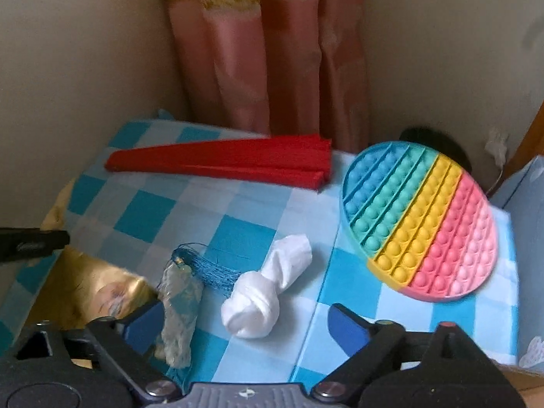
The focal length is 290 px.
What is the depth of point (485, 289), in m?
0.221
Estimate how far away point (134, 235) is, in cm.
28.6
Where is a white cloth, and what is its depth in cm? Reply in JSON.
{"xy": [251, 312], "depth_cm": 20.1}
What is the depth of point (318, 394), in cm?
5.5
